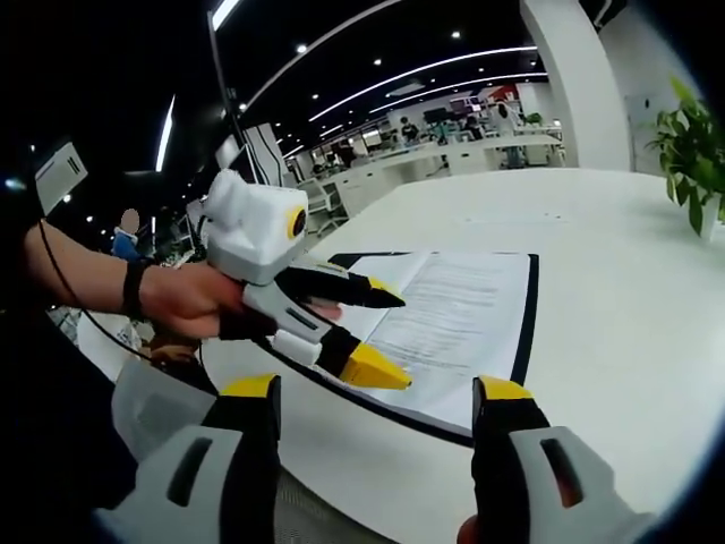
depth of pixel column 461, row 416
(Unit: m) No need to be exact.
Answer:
about 0.17 metres
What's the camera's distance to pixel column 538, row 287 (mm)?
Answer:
about 277 millimetres
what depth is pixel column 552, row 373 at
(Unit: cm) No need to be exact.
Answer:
about 17 centimetres
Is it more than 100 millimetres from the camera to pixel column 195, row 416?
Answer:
yes
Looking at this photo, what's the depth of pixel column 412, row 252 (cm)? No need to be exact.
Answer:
about 50 centimetres
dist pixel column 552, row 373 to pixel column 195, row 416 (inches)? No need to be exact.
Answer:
about 18 inches
